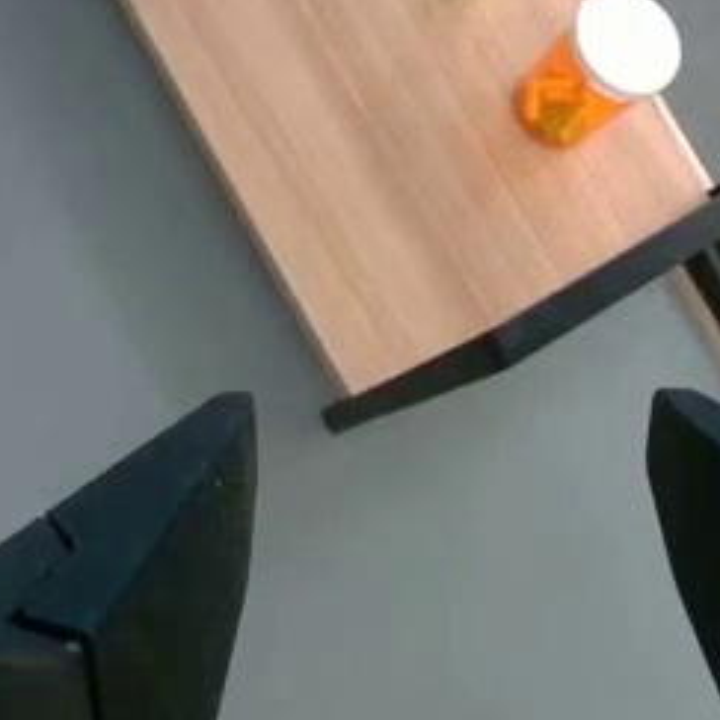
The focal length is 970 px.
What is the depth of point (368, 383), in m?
0.371
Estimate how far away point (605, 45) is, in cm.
36.3
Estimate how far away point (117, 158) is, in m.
0.409
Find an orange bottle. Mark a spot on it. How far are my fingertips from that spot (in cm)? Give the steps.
Where the fingertips would meet: pixel (473, 445), depth ≈ 10.9 cm
Orange bottle: pixel (605, 66), depth ≈ 36.1 cm
Forward = object depth - fingertip depth = 36.1 - 10.9 = 25.2 cm
Right of the fingertips ≈ 7.4 cm
Down from the fingertips ≈ -9.9 cm
Straight-line distance = sqrt(forward^2 + right^2 + down^2) = sqrt(25.2^2 + 7.4^2 + (-9.9)^2) = 28.1 cm
